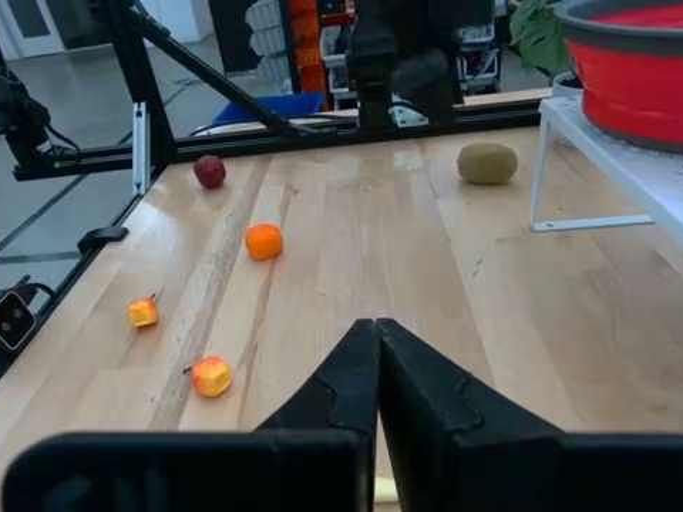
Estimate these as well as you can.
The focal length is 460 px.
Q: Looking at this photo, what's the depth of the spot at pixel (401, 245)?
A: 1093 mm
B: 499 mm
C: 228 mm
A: B: 499 mm
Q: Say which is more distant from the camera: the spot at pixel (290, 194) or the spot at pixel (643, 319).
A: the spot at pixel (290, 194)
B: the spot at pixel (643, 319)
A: A: the spot at pixel (290, 194)
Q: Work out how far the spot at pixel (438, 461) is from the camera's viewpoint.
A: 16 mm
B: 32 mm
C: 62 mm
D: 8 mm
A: C: 62 mm
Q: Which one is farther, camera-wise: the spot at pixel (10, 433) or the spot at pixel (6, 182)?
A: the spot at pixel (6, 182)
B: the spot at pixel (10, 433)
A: A: the spot at pixel (6, 182)
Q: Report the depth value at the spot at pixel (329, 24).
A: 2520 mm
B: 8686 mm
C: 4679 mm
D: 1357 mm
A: A: 2520 mm
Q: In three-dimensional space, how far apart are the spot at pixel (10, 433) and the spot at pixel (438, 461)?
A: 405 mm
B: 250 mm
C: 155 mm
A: A: 405 mm
